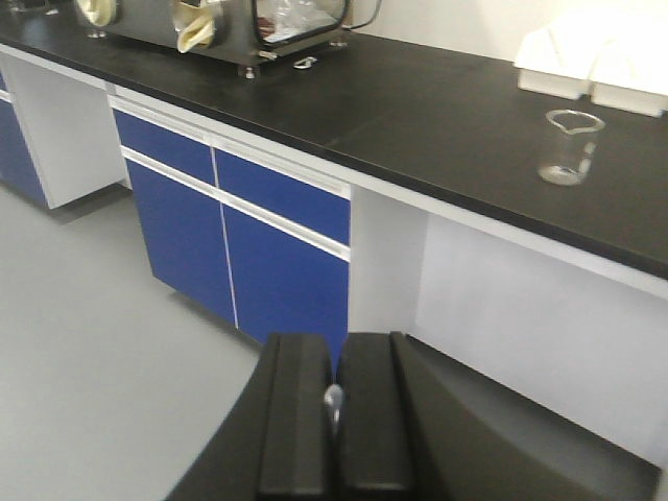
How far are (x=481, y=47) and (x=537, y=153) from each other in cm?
69.6

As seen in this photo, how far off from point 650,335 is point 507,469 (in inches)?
45.33

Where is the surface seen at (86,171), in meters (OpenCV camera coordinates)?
(-0.984, -0.246, 2.053)

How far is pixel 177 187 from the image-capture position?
129.8 centimetres

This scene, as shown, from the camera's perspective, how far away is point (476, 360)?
1371 millimetres

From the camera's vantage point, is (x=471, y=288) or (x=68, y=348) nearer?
(x=471, y=288)

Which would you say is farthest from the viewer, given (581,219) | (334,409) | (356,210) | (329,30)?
(329,30)

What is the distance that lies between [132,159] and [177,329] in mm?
504

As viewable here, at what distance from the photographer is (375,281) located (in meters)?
1.154

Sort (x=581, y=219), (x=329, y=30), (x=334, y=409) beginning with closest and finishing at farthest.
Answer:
(x=334, y=409) → (x=581, y=219) → (x=329, y=30)

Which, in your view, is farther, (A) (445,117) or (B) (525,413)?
(B) (525,413)

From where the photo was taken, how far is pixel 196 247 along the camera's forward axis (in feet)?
4.525

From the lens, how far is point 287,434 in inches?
3.27

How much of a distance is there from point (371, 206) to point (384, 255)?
6.62 inches

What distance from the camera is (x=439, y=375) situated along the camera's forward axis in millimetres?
1366

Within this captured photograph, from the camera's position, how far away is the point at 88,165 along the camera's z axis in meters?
2.051

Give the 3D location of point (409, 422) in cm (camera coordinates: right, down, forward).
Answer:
(1.2, 3.1, 8.6)

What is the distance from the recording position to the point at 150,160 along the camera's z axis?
1.318 meters

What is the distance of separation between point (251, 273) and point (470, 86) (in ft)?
2.252

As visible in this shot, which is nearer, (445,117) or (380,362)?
(380,362)

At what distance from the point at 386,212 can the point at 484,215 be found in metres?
0.343

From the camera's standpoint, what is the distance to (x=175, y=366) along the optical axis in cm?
139.2

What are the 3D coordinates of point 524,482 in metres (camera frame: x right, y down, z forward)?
(0.026, 0.033, 0.070)
